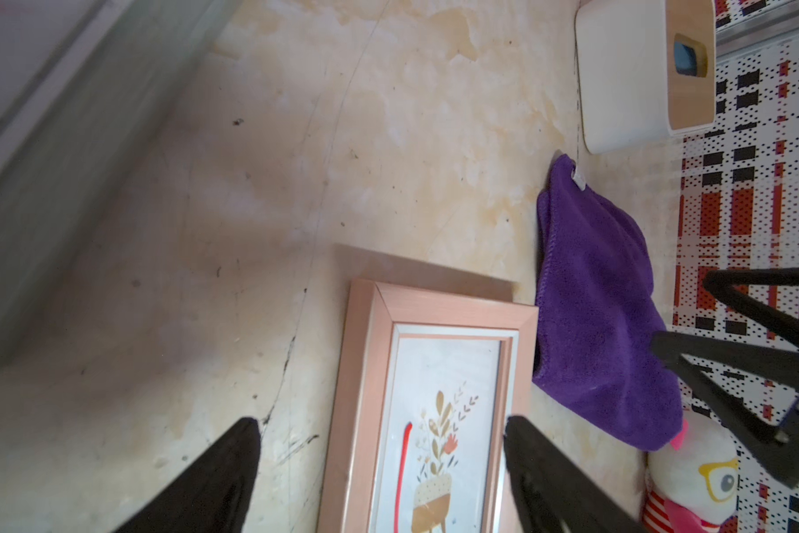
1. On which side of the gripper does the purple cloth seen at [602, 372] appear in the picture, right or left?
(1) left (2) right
(2)
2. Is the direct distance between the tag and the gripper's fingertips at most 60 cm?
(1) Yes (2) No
(1)
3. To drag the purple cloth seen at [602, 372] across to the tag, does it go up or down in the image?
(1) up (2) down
(1)
